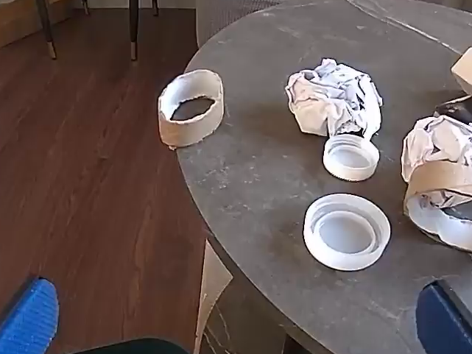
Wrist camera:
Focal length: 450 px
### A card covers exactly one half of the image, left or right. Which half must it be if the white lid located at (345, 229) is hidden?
Right

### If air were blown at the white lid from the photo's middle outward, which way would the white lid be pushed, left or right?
Right

